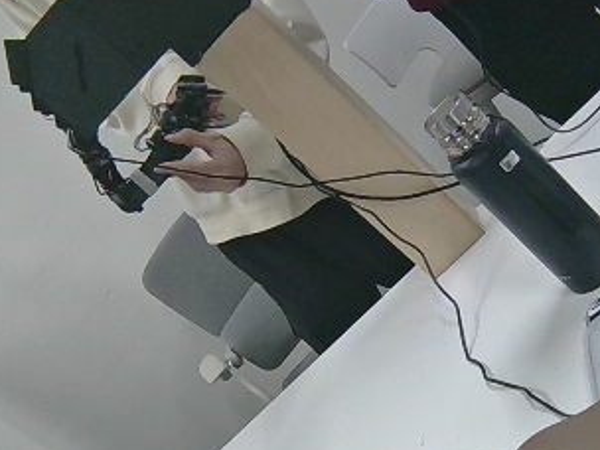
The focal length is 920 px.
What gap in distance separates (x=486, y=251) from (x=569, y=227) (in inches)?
11.38

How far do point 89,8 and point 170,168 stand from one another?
0.424 m

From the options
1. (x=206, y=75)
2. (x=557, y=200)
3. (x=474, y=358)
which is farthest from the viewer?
(x=206, y=75)

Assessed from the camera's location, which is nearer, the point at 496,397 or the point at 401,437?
the point at 496,397

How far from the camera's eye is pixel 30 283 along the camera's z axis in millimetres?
2545

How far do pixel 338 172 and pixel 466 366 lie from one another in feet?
0.989

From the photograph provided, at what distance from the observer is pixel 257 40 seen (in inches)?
42.61

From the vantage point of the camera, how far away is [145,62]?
43.03 inches

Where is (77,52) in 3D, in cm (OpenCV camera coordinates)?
(-24.2, -18.8, 108.9)

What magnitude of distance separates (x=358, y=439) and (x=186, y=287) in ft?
4.218

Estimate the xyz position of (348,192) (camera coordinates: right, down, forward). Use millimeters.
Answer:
(59, -39, 1130)

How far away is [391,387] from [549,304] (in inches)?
9.60

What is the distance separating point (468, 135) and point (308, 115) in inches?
12.84

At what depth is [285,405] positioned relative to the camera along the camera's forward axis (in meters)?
1.296

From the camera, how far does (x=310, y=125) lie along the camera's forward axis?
110.8cm

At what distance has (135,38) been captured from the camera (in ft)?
3.549

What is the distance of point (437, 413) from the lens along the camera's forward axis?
93.1cm

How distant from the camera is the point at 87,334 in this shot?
2.595 m

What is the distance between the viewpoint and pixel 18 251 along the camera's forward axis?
2519 millimetres

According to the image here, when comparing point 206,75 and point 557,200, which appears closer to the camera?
point 557,200

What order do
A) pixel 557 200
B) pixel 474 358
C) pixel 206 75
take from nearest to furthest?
pixel 557 200 → pixel 474 358 → pixel 206 75

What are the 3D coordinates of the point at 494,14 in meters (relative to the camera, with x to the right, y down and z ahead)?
(0.304, -0.328, 1.449)

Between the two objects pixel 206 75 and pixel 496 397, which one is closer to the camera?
pixel 496 397
